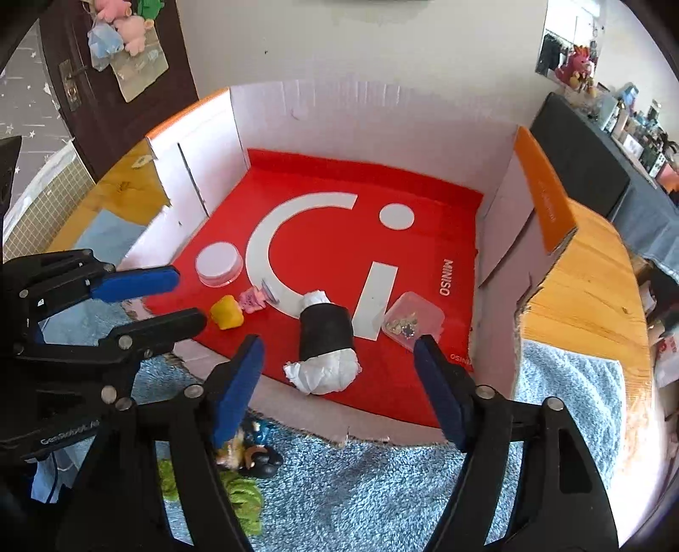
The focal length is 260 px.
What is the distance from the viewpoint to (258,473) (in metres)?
0.11

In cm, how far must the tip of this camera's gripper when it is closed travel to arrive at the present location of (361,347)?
4.2

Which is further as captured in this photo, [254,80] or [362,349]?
[254,80]

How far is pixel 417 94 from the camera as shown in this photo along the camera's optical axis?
0.17m

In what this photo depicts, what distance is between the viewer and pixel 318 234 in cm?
22.6

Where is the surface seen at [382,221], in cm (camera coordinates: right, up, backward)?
(4.1, 4.4, -23.1)

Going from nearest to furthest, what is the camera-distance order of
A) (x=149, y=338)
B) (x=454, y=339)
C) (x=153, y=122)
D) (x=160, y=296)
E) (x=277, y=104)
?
(x=149, y=338)
(x=454, y=339)
(x=160, y=296)
(x=277, y=104)
(x=153, y=122)

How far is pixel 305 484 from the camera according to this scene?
0.12 metres

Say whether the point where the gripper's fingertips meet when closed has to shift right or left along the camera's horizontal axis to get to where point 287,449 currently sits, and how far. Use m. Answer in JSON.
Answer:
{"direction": "left", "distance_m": 0.032}

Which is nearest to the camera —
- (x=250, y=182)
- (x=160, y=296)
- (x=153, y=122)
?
(x=160, y=296)

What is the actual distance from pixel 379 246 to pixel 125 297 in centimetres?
19.1

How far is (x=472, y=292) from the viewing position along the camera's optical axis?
0.18 metres

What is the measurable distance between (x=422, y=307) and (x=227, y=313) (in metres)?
0.13

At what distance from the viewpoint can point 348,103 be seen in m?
0.20

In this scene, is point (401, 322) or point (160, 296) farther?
point (160, 296)

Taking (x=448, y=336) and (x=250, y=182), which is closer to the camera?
(x=448, y=336)

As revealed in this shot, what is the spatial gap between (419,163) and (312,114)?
110 mm

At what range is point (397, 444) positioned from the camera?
0.296ft

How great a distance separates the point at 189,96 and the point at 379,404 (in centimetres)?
174.2

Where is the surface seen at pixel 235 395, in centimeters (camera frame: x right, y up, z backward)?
(-3.5, -4.2, -7.8)

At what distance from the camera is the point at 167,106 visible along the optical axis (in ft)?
3.30

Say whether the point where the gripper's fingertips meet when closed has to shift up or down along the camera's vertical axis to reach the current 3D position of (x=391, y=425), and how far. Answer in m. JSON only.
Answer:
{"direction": "down", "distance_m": 0.044}

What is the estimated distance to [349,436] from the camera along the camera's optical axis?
0.312 ft

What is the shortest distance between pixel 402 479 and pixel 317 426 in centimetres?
7.8

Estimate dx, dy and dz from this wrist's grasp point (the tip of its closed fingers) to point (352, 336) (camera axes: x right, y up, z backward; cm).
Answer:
(0.8, -0.3, -2.7)

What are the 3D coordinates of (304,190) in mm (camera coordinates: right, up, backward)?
(-34, 82, -258)

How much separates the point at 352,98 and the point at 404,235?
5.16 inches
